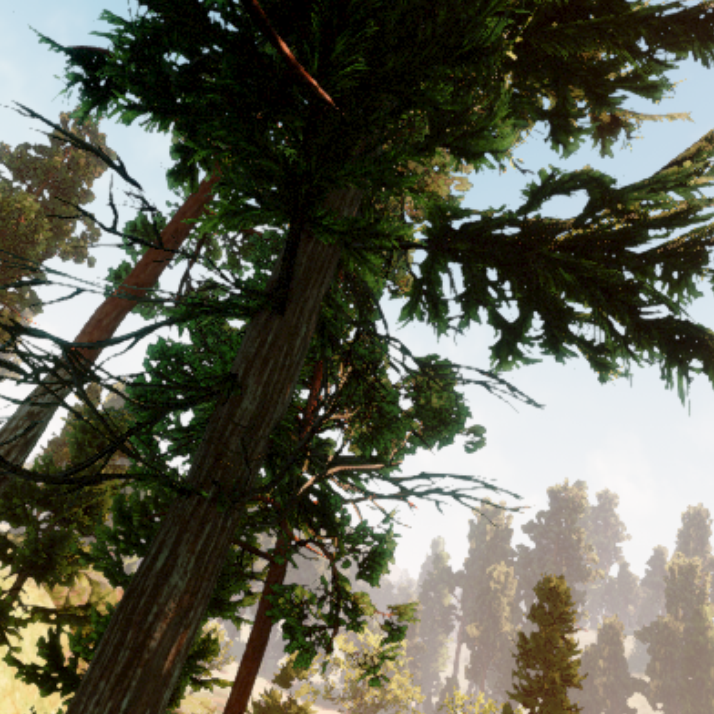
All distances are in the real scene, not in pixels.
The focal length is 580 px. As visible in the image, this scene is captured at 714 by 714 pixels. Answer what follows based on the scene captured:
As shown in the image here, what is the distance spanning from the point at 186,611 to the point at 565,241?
11497 millimetres

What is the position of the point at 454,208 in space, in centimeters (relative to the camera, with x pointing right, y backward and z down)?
(219, -1312, -336)

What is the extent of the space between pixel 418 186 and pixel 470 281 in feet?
55.9

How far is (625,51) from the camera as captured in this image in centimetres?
1434

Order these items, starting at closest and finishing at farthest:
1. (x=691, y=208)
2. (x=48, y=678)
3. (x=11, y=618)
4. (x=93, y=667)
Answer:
(x=93, y=667)
(x=691, y=208)
(x=48, y=678)
(x=11, y=618)

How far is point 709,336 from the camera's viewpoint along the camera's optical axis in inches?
556

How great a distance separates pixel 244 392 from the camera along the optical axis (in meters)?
11.5

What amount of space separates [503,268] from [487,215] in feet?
7.42

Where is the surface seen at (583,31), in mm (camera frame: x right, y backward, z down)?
(5483, -14103, -7892)

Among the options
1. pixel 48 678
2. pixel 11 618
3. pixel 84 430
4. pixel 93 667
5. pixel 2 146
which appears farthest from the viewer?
pixel 2 146

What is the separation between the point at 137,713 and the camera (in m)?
8.94

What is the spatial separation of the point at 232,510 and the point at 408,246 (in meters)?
7.53

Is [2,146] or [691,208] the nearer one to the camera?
[691,208]

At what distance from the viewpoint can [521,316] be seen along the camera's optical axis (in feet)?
52.2

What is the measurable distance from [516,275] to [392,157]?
6041 millimetres

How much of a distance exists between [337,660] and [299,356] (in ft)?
218

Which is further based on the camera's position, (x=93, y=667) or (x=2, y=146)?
(x=2, y=146)

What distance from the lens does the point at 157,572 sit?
9.88 meters

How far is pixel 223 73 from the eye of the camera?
391 inches

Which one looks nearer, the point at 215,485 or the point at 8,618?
the point at 215,485

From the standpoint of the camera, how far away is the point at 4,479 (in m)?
20.9

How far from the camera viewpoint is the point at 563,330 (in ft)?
52.2

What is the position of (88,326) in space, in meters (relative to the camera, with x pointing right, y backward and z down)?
(-11.26, -24.29, -1.30)
